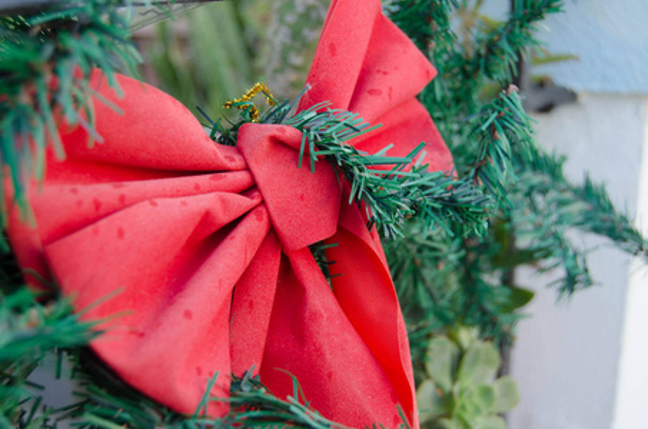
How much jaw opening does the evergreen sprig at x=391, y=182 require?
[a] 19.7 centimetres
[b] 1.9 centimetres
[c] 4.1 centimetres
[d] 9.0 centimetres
c
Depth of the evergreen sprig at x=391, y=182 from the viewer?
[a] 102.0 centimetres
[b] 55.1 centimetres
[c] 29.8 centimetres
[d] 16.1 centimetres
c
